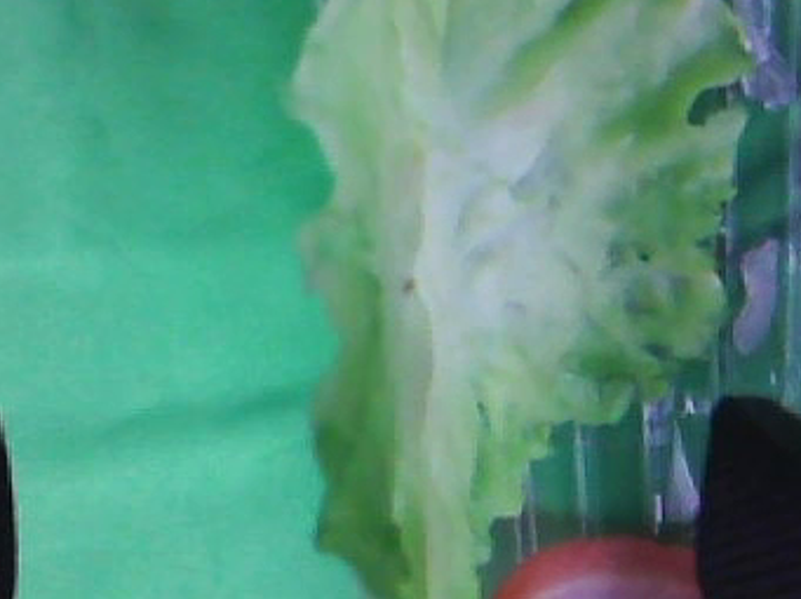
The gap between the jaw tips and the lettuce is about 7.1 centimeters.
